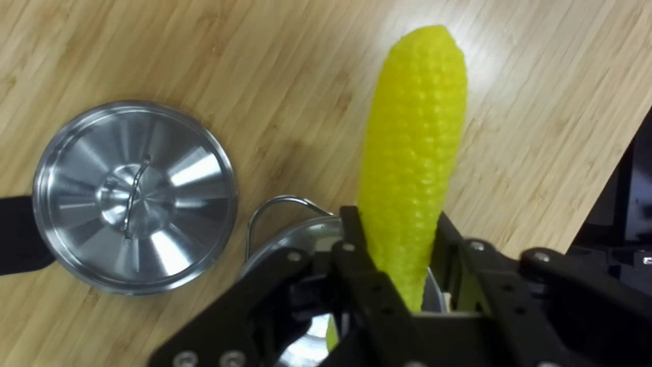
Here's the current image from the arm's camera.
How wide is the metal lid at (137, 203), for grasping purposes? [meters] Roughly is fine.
About 0.12 m.
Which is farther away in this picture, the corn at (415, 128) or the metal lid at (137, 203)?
The metal lid.
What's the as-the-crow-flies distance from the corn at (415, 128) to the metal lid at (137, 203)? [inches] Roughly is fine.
About 7 in.
